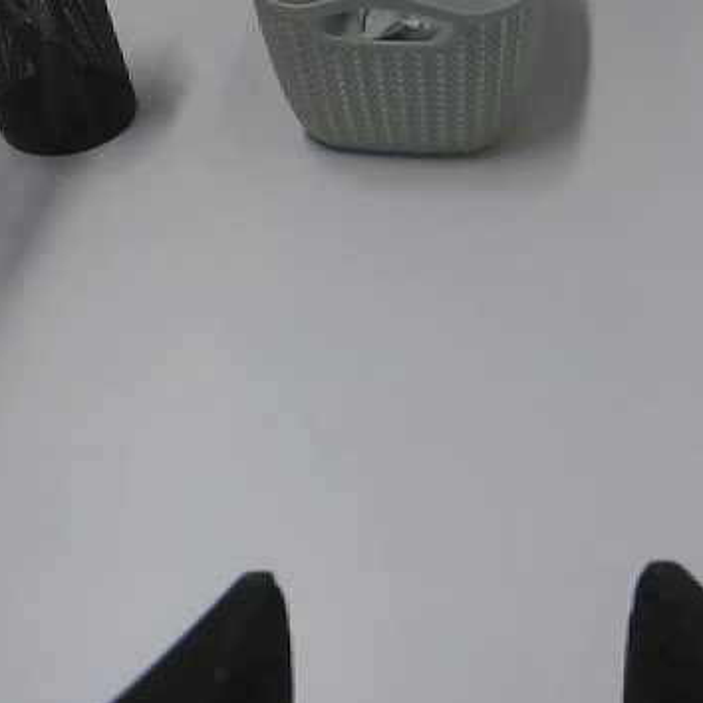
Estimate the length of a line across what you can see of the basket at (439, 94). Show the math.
True span ≈ 12.8 cm
Edge pixels: (279, 77), (527, 77)
Span in the image = 527 - 279 = 248 px
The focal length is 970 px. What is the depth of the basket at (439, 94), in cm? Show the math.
Distance from the camera = focal length · true span / span in the image = 970 · 12.8 / 248 = 50.1 cm
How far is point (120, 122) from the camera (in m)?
0.550
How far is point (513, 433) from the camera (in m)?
0.410
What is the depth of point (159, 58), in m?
0.596
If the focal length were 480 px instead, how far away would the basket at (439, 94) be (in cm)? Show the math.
Distance from the camera = focal length · true span / span in the image = 480 · 12.8 / 248 = 24.8 cm
